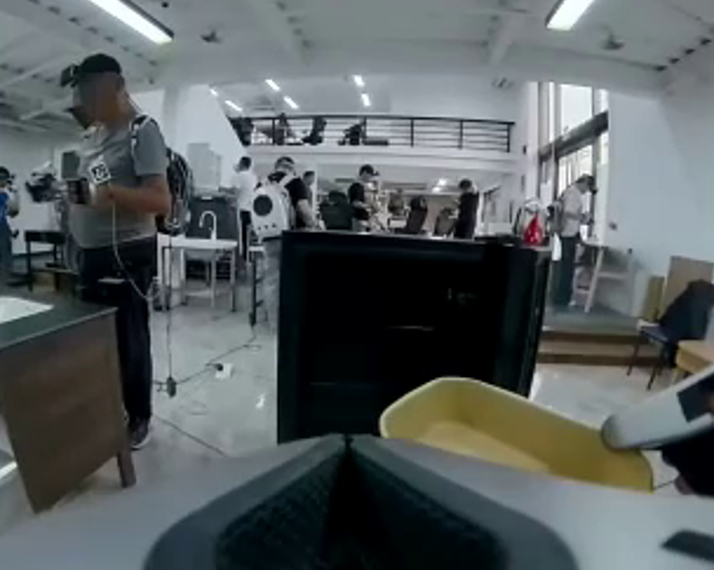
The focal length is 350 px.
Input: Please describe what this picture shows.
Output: The picture shows a bright, spacious indoor workspace with several people standing about, a large black box-like object in the centre, and a yellow container in the foreground.
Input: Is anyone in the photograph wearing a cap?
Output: Yes, the person standing on the left is wearing a dark cap.
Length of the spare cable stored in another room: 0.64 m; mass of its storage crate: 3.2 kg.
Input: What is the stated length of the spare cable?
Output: 0.64 m
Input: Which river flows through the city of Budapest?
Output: The Danube
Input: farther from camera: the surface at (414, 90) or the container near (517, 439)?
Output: The surface at (414, 90)
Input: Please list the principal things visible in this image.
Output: People, tables, a yellow container, a black cabinet-like object, a chair, a railing, ceiling lights
